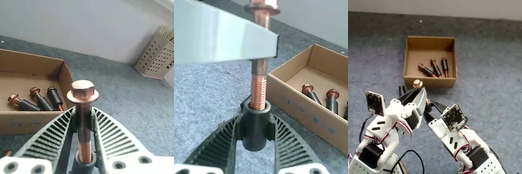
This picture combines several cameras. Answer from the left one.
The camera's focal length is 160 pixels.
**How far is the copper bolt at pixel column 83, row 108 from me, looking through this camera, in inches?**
about 4.4 in

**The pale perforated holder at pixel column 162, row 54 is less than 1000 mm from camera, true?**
yes

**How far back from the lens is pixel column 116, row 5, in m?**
about 0.474 m

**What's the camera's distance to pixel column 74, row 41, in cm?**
about 51.4 cm

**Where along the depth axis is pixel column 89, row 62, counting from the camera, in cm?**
about 54.2 cm

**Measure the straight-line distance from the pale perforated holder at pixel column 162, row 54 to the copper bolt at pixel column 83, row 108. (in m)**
about 0.563 m

